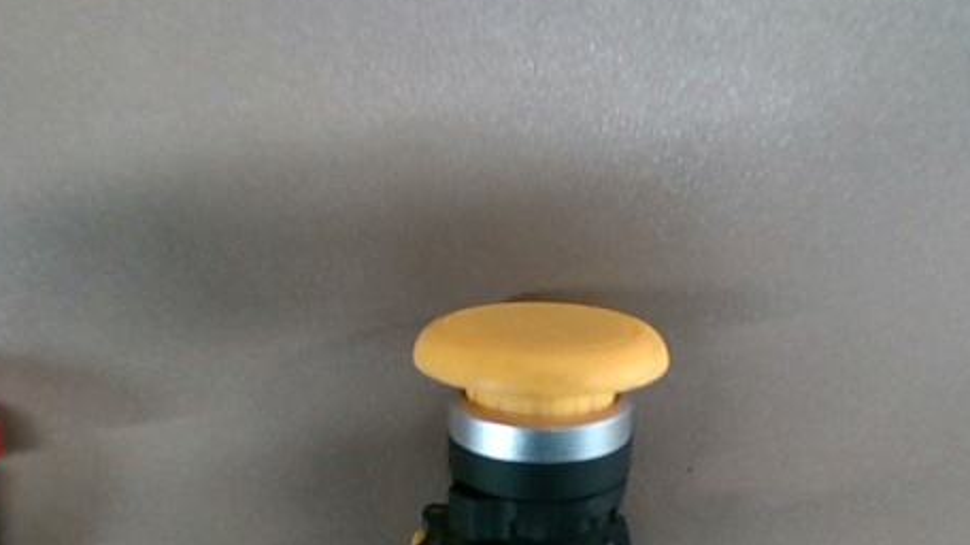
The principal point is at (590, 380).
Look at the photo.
- With the camera at the origin and axes x right, y up, z forward, what are the coordinates of the yellow button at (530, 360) in cm?
= [-0.9, 0.3, 12.3]
